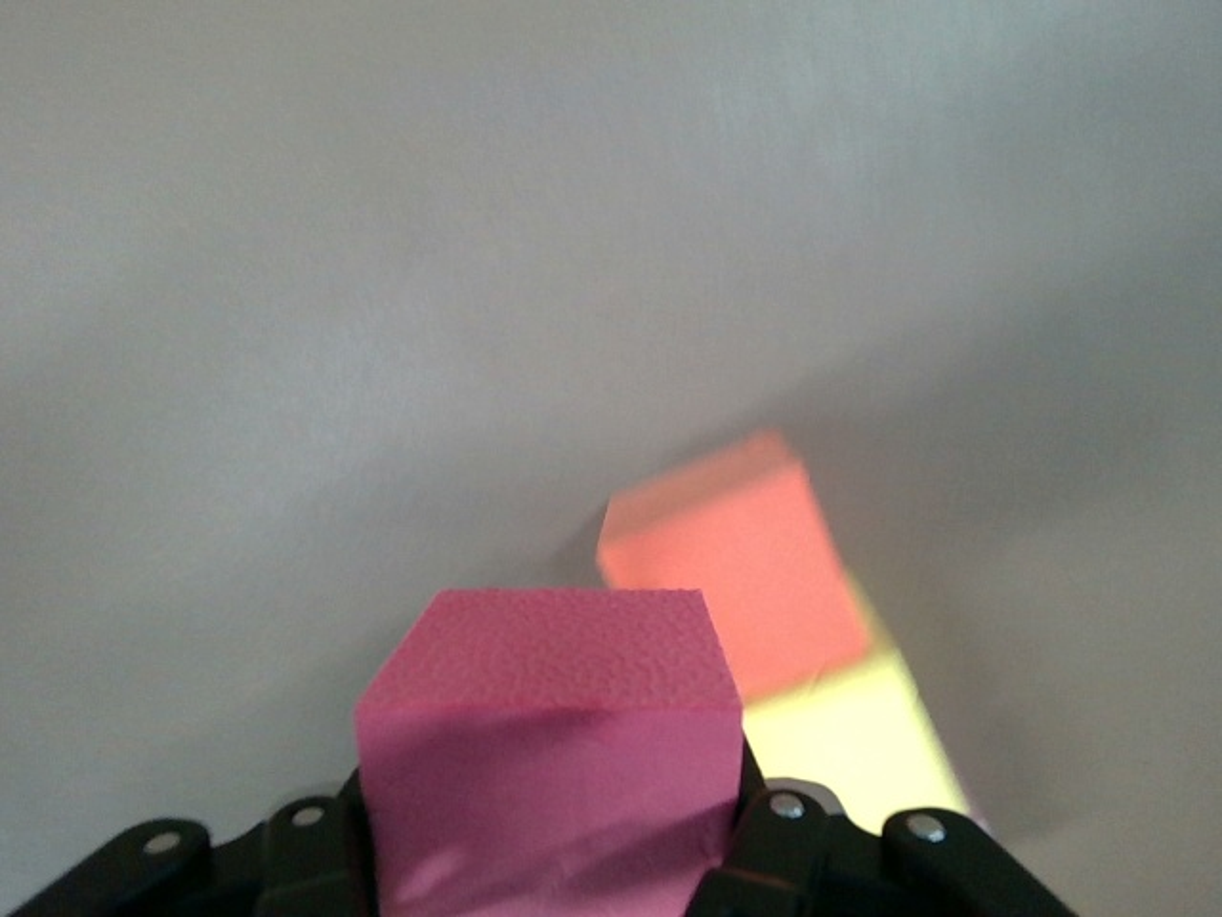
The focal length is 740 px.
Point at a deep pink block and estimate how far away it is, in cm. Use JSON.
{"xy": [548, 734], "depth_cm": 11.2}
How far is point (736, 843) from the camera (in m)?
0.102
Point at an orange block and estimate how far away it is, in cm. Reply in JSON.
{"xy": [728, 526], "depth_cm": 20.1}
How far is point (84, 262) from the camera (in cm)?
26.7
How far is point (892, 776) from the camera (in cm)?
21.2
